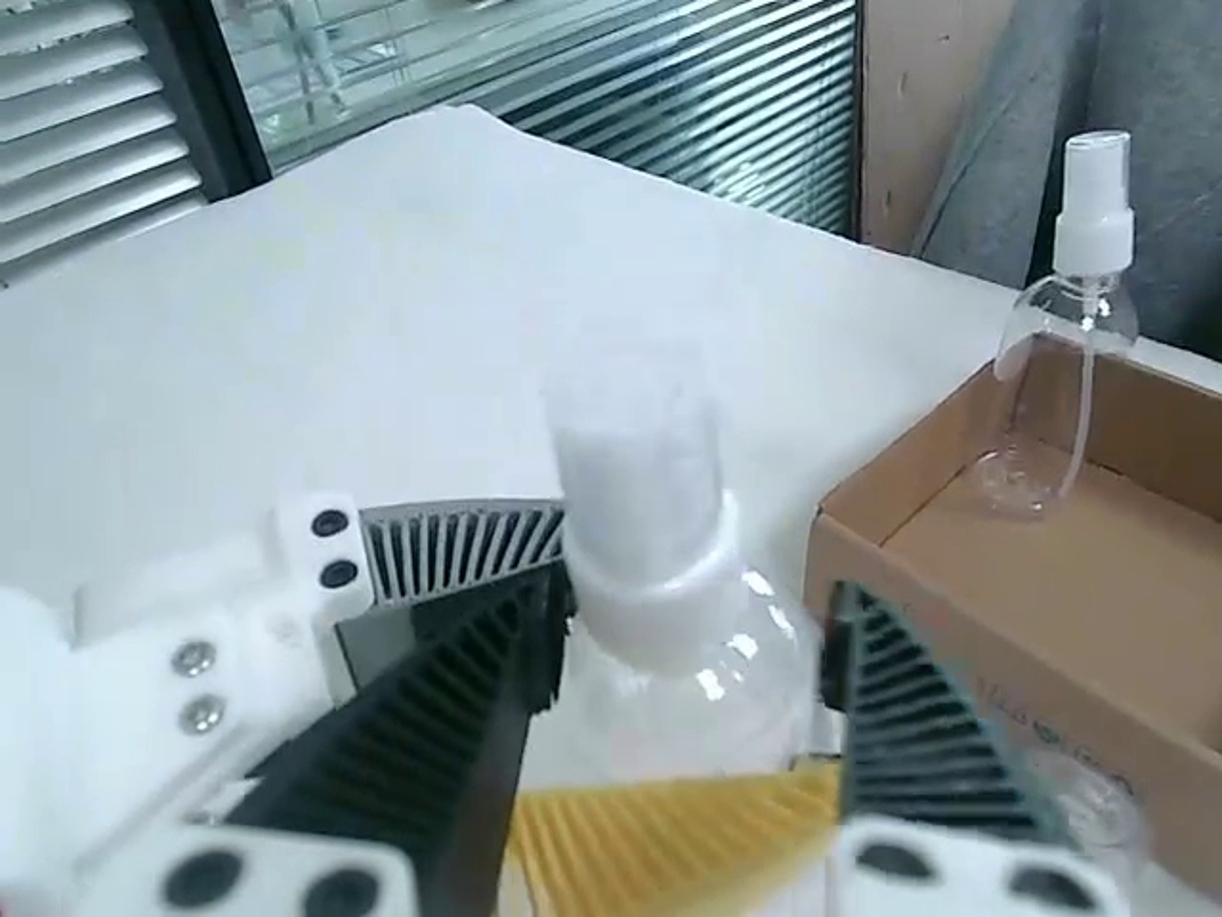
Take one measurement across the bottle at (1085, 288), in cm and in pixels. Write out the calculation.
Physical span ≈ 14.5 cm
Endpoints: (1010, 514), (1128, 162)
Apparent span = √((1128 - 1010)² + (514 - 162)²) = 371 px
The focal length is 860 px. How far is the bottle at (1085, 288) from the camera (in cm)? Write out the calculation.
Depth = focal length · physical span / apparent span = 860 · 14.5 / 371 = 33.6 cm
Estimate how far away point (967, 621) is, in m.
0.259
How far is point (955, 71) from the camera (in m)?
1.245
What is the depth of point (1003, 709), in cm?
26.4
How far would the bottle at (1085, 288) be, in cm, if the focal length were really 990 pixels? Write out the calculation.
Depth = focal length · physical span / apparent span = 990 · 14.5 / 371 = 38.7 cm
